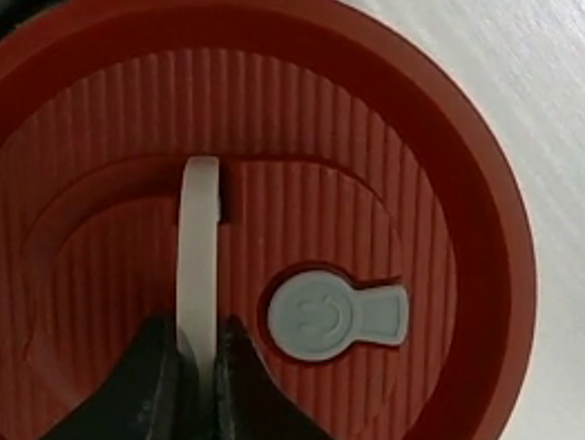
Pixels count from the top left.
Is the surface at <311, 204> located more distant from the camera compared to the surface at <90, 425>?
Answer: Yes.
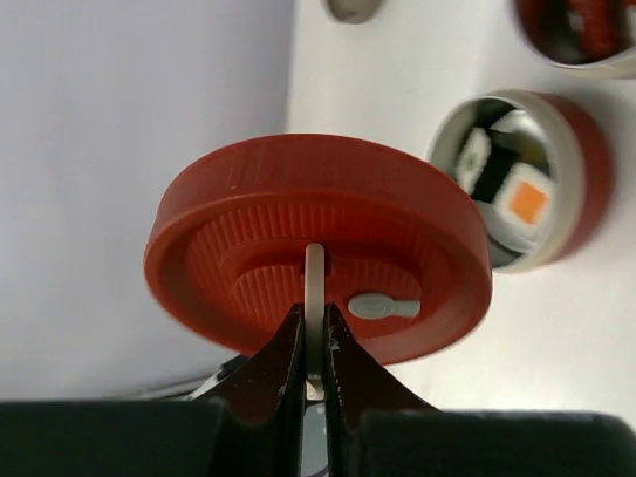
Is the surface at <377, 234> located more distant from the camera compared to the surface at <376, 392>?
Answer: Yes.
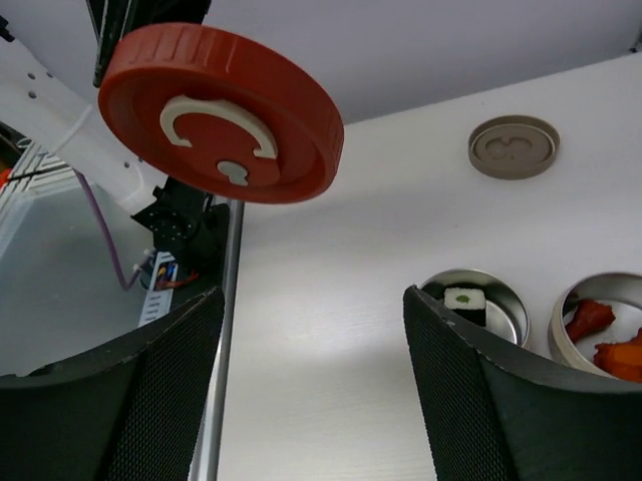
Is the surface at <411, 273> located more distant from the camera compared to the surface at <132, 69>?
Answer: Yes.
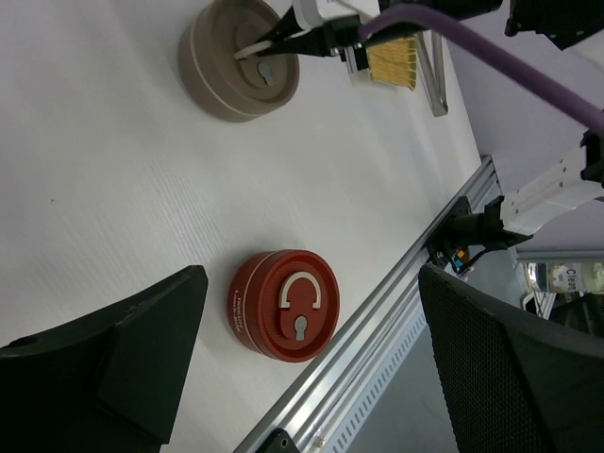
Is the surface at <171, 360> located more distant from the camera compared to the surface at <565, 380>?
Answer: Yes.
